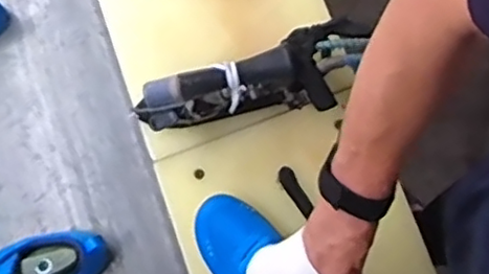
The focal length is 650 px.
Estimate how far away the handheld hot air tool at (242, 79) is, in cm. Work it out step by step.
Edge pixels: (133, 112), (371, 33)
Real size across the line of sight ≈ 28.8 cm
Size in pixels = √((371 − 133)² + (112 − 33)²) = 251 px
Depth = focal length × real size / size in pixels = 650 × 28.8 / 251 = 74.6 cm
